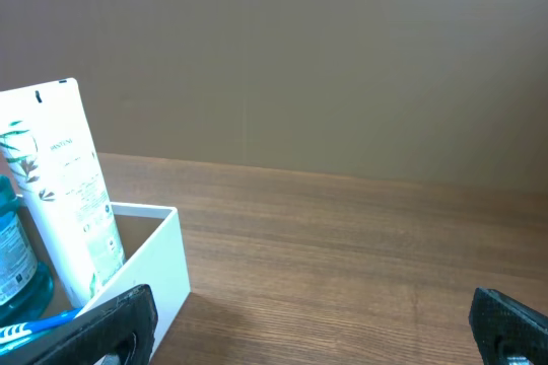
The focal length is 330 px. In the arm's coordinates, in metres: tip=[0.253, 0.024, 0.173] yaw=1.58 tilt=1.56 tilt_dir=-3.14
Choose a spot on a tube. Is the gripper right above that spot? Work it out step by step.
Tube: pixel (66, 183)
Going straight down, the gripper lands: below the picture
Offset right in the picture ≈ -0.183 m
Offset up in the picture ≈ 0.141 m
Picture right, in the arm's axes = (cos(yaw), sin(yaw)) = (cos(1.58), sin(1.58)) = (-0.009, 1.000)
Picture up, in the arm's axes = (-sin(yaw), cos(yaw)) = (-1.000, -0.009)
Move = offset right × picture right + offset up × picture up = -0.183 × (-0.009, 1.000) + 0.141 × (-1.000, -0.009) = (-0.139, -0.184) m
New position = tip + move = (0.253, 0.024) + (-0.139, -0.184) = (0.114, -0.160) m
Length of the move = √((-0.139)² + (-0.184)²) = 0.231 m
Lined up (within 0.02 m)? 0.231 ≥ 0.02, so no
